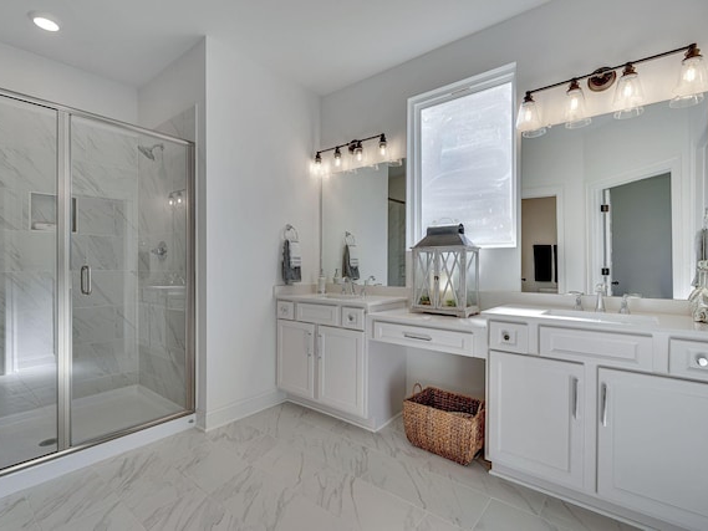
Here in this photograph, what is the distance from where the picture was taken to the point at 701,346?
148cm

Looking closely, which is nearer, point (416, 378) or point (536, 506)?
point (536, 506)

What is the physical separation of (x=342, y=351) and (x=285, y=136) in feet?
6.23

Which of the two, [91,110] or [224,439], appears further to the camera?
[91,110]

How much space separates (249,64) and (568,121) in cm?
230

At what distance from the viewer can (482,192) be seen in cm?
258

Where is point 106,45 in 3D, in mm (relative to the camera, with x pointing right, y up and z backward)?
(-1834, 1629, -2636)

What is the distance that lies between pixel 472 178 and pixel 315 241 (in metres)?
1.50

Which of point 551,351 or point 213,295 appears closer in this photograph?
point 551,351

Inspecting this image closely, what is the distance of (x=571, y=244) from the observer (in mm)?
2199

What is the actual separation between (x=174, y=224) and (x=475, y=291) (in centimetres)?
223

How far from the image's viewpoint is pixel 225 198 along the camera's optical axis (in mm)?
2685

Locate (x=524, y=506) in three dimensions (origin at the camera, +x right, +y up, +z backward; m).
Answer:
(0.81, -1.15, -1.77)

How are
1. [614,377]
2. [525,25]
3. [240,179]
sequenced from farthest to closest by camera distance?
[240,179] → [525,25] → [614,377]

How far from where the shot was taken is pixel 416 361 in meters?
2.83

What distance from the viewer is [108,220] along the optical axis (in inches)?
100

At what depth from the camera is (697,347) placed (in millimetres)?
1484

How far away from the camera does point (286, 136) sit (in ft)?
10.4

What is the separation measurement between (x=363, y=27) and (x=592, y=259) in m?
2.07

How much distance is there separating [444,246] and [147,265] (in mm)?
2165

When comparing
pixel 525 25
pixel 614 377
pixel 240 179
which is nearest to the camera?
pixel 614 377

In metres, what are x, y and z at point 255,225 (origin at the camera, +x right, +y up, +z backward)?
(-0.79, 0.32, -2.90)

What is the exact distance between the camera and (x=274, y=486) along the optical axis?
6.23ft
